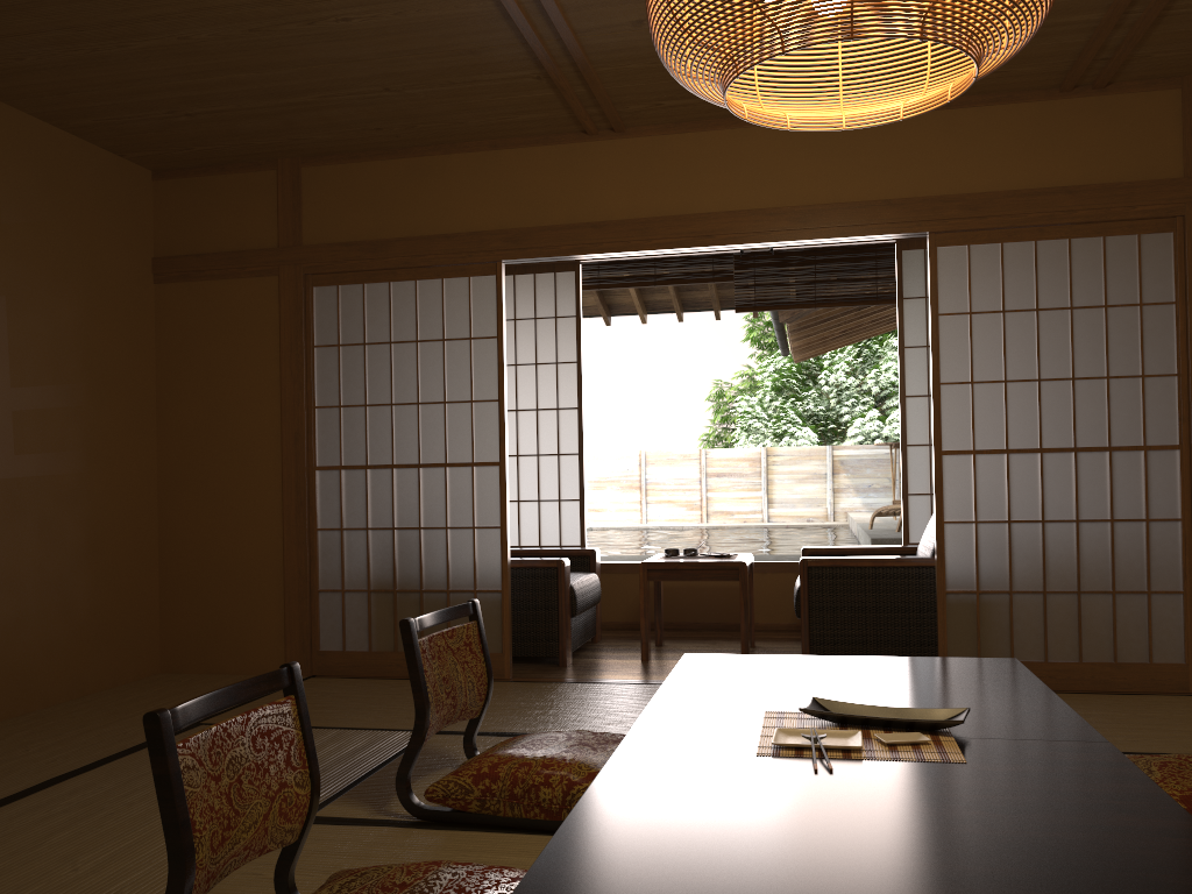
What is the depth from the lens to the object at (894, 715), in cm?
228.0
